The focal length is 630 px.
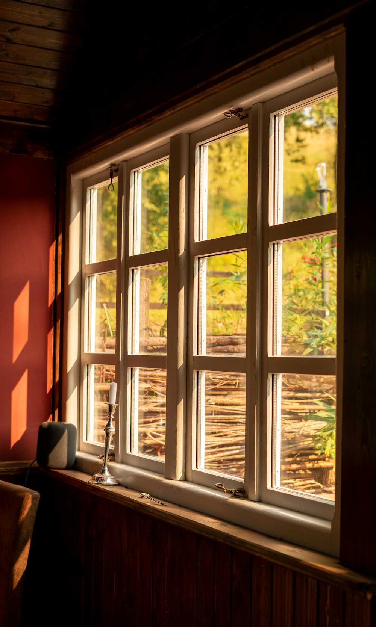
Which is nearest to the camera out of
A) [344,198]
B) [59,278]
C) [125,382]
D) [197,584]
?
[344,198]

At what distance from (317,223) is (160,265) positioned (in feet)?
3.02

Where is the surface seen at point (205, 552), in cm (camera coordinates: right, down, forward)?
(6, 78, 204)

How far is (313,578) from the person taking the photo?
5.32ft

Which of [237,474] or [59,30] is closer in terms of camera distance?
[237,474]

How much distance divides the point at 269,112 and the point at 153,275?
2.95 feet

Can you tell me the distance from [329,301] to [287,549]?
70cm

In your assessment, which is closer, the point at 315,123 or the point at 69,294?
the point at 315,123

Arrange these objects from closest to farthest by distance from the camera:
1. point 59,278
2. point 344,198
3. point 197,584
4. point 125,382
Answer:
point 344,198 → point 197,584 → point 125,382 → point 59,278

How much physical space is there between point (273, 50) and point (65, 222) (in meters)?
1.72

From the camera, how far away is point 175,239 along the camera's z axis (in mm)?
2436

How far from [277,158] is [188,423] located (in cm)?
102

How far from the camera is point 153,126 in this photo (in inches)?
101

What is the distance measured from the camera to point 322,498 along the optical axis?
5.90 ft

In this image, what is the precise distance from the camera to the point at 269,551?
1.74 meters

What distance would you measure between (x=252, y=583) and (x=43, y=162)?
239 centimetres

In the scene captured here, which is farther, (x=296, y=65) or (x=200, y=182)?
(x=200, y=182)

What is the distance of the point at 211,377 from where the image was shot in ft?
7.49

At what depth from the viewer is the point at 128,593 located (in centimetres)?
245

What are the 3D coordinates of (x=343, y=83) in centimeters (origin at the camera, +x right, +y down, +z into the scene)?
(42, -62, 169)

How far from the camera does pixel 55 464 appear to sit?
2977 mm

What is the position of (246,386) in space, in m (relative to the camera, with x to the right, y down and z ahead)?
(0.19, 0.24, 2.07)

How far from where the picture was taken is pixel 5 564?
221 cm
